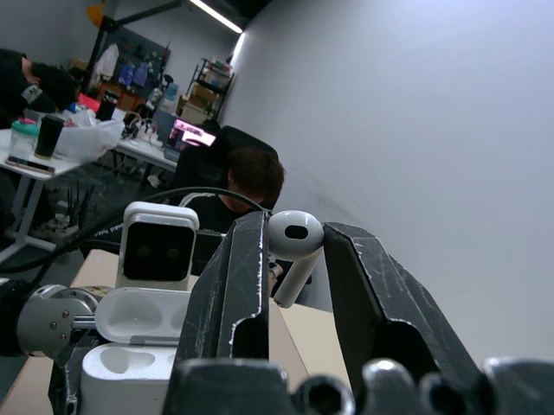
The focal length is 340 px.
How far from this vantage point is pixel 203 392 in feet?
0.14

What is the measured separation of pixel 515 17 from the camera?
0.87 metres

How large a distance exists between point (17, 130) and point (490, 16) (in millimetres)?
1632

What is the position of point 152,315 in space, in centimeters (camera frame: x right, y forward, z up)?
(-6.2, 17.7, -5.6)

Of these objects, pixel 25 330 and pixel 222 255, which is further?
pixel 25 330

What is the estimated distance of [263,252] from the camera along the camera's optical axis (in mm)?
72

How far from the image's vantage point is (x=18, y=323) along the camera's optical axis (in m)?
0.27

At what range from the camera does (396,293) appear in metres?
0.06

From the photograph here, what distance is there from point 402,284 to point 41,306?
298 millimetres

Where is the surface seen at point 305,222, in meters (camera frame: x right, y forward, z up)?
(0.010, 0.100, -0.005)

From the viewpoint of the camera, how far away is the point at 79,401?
0.12m

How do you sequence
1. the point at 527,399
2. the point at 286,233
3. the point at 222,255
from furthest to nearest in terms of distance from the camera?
the point at 286,233 > the point at 222,255 > the point at 527,399

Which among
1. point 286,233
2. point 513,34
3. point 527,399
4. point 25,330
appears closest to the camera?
point 527,399

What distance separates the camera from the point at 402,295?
63mm

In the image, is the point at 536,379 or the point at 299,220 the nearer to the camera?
the point at 536,379

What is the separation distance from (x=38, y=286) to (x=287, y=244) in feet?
0.94

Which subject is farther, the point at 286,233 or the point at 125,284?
the point at 125,284

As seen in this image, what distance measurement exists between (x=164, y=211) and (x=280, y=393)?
17.6cm

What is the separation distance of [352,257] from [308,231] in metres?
0.03

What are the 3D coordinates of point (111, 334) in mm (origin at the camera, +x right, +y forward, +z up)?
(-76, 160, -60)

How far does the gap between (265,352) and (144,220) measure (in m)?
0.16

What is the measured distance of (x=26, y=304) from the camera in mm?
271

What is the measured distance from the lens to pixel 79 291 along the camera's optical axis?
27.4cm
